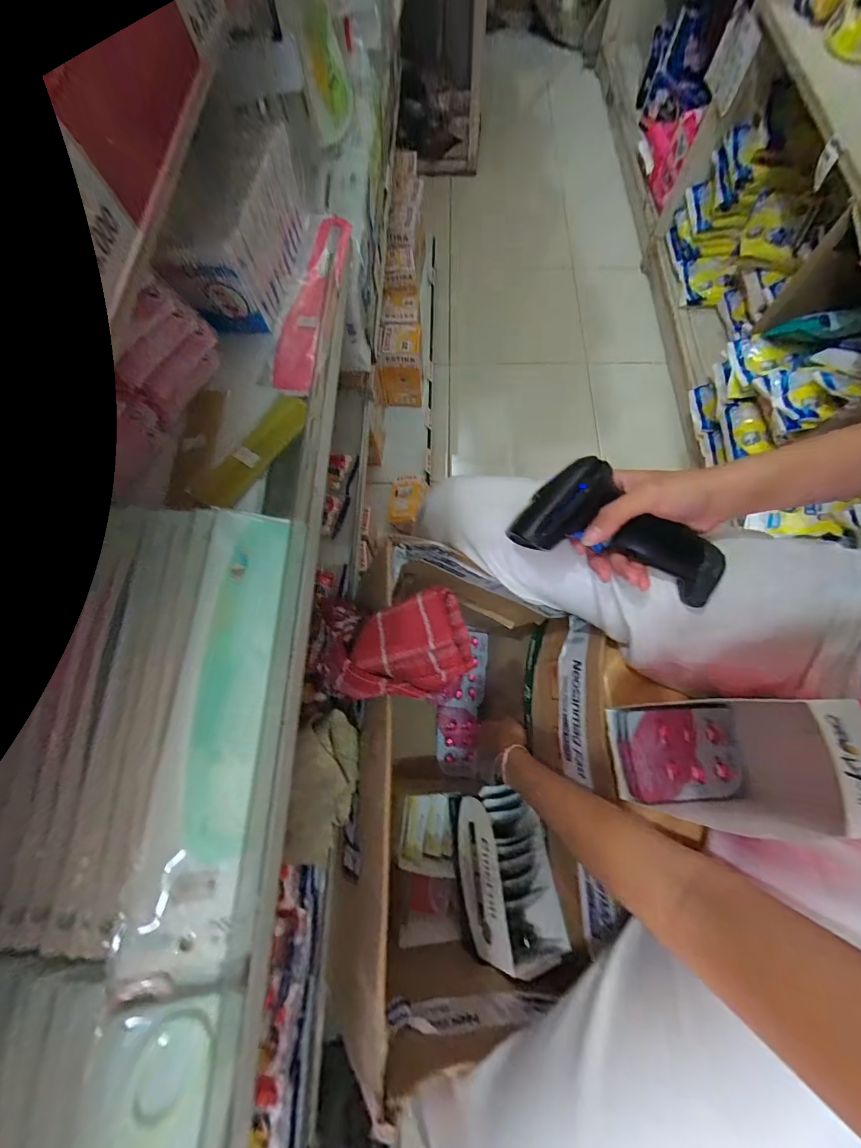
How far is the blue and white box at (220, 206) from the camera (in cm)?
35.5
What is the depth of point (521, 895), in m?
0.467
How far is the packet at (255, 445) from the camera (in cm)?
32.9
